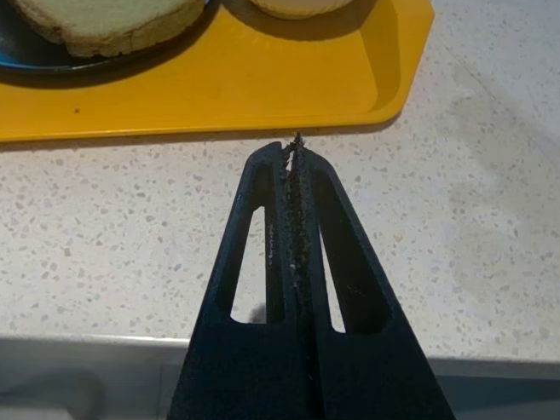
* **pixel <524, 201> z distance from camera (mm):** 324
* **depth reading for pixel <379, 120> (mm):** 325
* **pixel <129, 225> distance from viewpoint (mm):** 281
